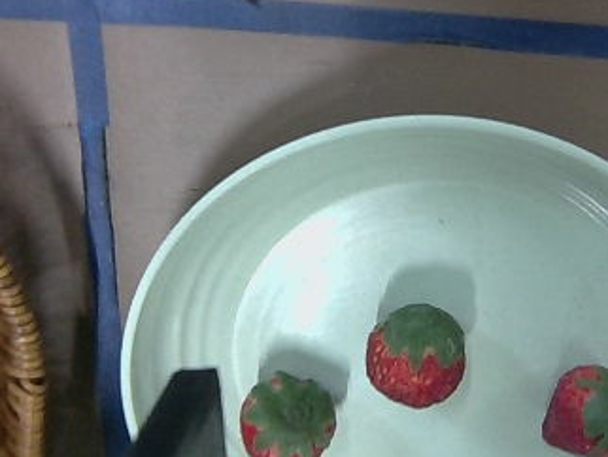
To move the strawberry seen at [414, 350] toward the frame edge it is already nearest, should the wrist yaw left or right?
left
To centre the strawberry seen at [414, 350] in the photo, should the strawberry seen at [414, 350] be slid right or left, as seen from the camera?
left
